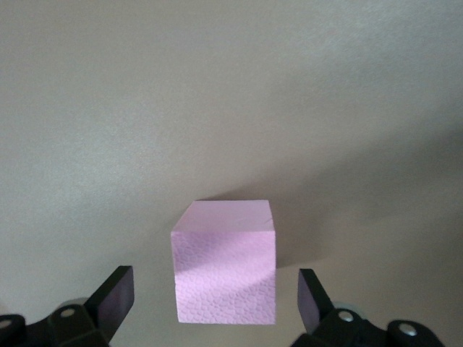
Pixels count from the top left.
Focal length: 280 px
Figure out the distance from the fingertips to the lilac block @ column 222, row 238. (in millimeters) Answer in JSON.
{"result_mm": 28}

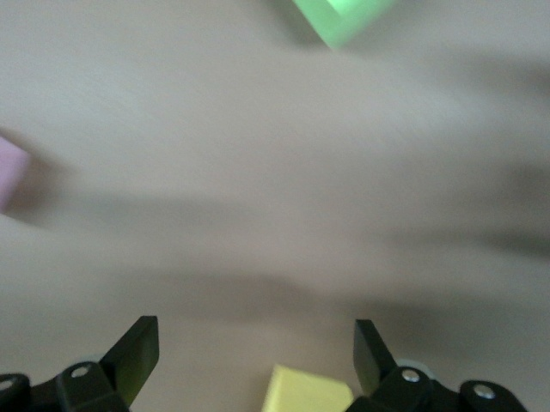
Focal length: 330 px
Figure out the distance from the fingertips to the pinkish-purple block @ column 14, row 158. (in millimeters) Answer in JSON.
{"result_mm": 245}

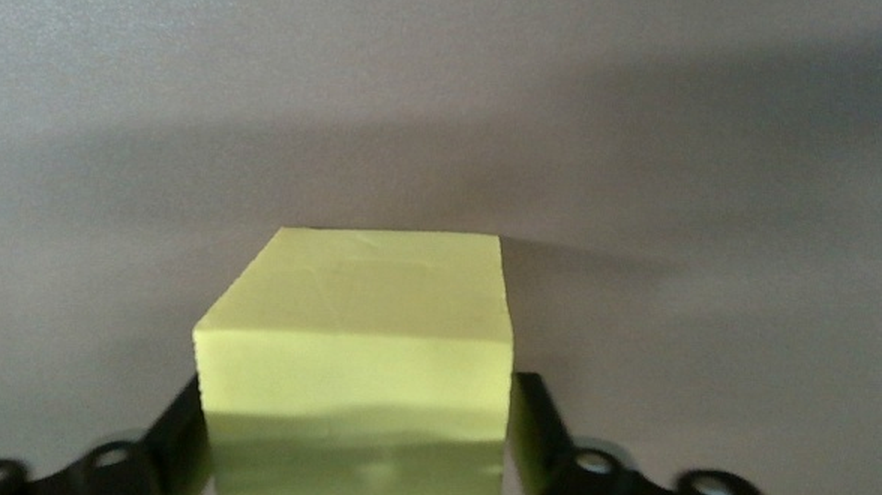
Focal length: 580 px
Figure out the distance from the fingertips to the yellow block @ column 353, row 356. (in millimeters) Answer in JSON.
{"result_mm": 59}

